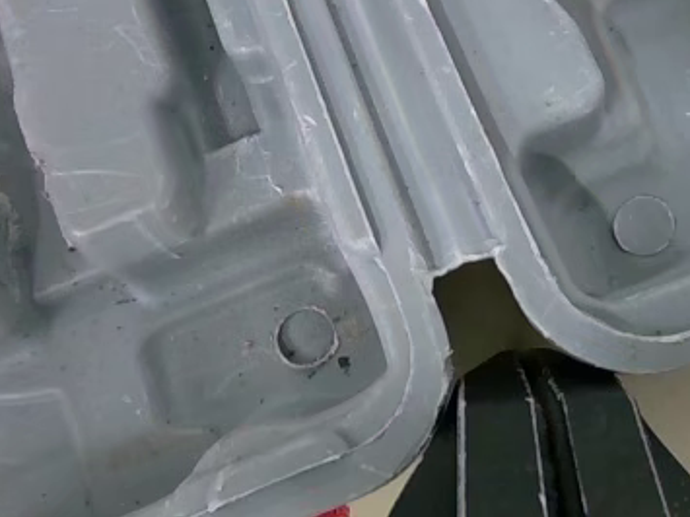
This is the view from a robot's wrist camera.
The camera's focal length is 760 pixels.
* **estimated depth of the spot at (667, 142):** 10 centimetres
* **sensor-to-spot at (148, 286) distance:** 11 centimetres
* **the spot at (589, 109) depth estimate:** 9 centimetres
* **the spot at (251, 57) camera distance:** 11 centimetres
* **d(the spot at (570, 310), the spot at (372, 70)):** 4 centimetres
